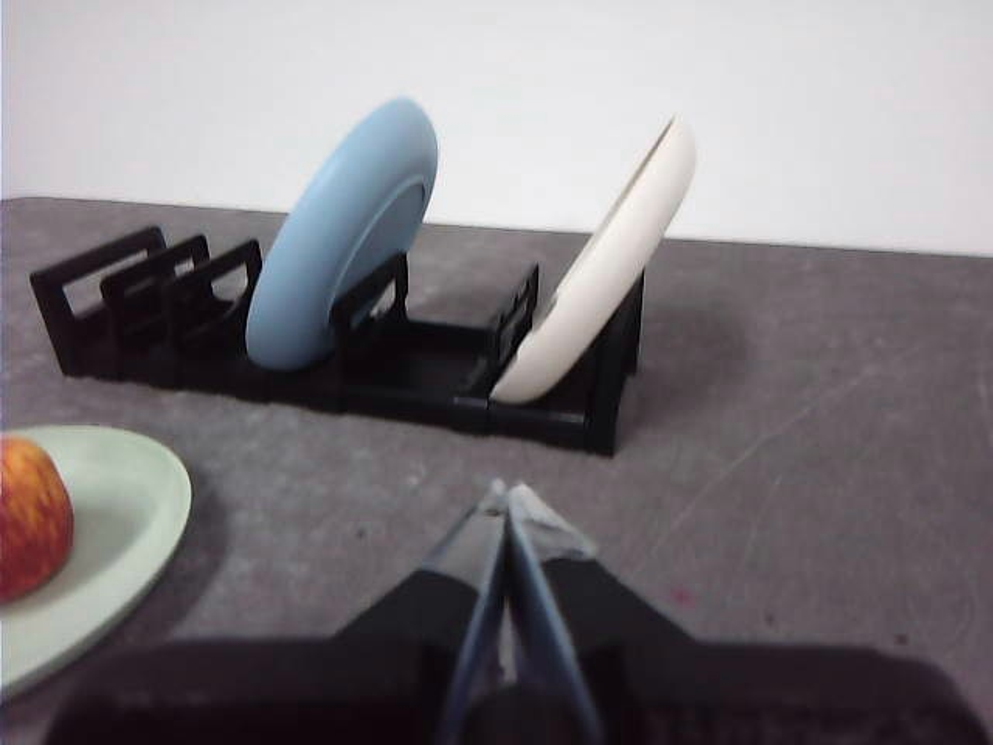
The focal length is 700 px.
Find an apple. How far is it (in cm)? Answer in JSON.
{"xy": [30, 520], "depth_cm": 30.2}
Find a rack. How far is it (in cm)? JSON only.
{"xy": [390, 363], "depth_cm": 50.9}
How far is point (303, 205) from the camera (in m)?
0.364
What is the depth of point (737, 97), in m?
0.690
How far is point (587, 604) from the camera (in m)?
0.088
